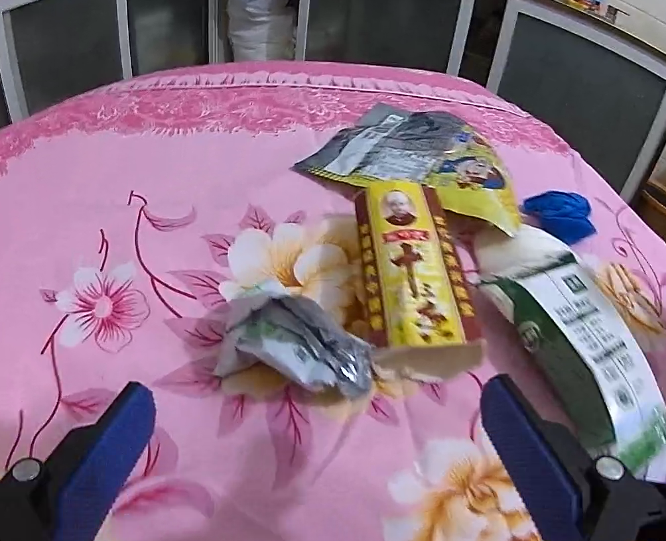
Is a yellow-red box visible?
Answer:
Yes
